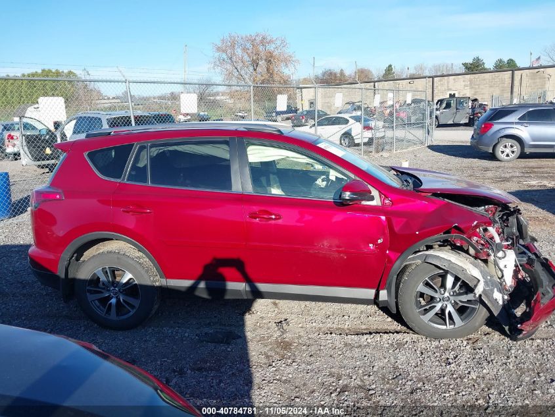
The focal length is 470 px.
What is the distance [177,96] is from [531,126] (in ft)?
35.0

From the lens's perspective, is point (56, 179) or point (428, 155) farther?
point (428, 155)

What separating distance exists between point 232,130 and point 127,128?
115 cm

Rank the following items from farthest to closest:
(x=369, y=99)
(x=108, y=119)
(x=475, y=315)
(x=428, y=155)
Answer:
(x=369, y=99)
(x=428, y=155)
(x=108, y=119)
(x=475, y=315)

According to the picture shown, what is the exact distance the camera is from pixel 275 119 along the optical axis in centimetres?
1418

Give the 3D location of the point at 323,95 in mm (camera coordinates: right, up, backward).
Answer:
(4012, 9934, -41659)

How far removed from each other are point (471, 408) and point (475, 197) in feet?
6.42

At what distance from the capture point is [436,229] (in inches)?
152

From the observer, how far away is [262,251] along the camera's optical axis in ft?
13.2

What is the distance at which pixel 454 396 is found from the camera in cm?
333

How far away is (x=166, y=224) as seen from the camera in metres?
4.09

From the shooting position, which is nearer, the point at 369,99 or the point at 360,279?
the point at 360,279

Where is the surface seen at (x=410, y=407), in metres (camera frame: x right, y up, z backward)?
(0.90, -1.34, -3.21)

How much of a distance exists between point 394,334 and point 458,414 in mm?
1088

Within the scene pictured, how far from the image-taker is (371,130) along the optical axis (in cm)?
1778

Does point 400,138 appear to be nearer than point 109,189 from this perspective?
No

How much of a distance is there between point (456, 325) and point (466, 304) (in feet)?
0.65

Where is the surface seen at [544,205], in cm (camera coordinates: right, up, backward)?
(496, 5, -883)

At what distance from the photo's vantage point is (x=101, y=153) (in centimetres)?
436

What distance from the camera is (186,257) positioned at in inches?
163

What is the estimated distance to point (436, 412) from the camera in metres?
3.16

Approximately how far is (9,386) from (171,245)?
2237 millimetres

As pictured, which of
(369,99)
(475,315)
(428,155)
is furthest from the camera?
(369,99)
